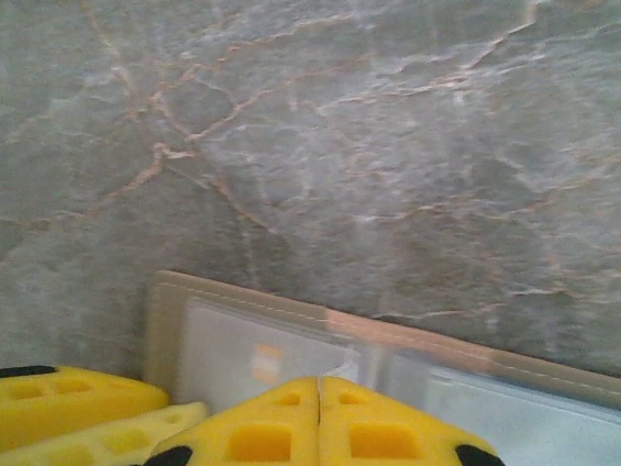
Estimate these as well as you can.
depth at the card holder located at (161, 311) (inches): 5.5
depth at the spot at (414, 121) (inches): 4.1
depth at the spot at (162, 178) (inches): 5.2
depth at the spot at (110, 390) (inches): 5.0
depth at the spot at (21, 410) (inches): 4.3
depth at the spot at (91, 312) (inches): 5.9
